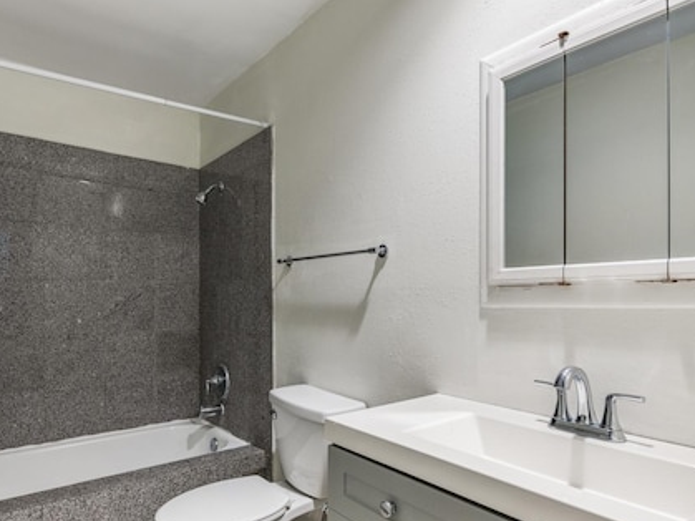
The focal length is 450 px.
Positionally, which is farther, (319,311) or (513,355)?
(319,311)

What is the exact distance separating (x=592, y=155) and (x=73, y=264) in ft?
8.14

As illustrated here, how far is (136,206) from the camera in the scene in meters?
2.65

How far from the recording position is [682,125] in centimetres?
103

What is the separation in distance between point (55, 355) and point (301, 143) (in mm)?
1757

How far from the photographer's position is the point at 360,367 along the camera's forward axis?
172cm

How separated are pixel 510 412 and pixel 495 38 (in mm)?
1046

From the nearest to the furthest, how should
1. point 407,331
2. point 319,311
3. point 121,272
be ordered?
point 407,331, point 319,311, point 121,272

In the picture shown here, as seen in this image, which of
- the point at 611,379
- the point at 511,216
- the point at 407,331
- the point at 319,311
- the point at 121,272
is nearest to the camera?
the point at 611,379

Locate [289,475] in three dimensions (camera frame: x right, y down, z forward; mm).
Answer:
(-242, 881, 1738)

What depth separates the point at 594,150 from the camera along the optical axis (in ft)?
3.81

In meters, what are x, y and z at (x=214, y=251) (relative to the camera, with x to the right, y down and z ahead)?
(-0.83, -0.05, 2.70)

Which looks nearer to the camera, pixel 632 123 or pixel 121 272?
pixel 632 123

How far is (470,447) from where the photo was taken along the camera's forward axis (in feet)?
3.81

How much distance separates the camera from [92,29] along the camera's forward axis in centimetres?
213

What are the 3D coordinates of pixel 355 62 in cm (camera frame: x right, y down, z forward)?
(2, -77, 184)

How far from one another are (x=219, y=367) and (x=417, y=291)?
1554mm

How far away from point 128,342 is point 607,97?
2523mm

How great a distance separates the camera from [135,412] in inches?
98.5

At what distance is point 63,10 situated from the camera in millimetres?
1986

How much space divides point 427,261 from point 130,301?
1.92m

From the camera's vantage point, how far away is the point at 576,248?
1.16 metres

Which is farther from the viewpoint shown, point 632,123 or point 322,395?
point 322,395
